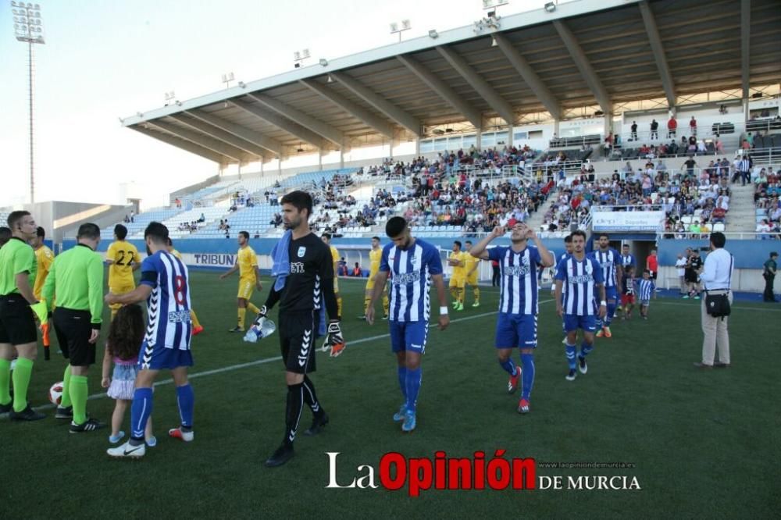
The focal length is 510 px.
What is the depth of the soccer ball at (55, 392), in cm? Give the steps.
Endpoints: (56, 382), (56, 406)
Actual size ≈ 24.7 cm
Size in pixels = 406 − 382 = 24 px
Depth = focal length × actual size ÷ size in pixels = 510 × 24.7 ÷ 24 = 524.9 cm
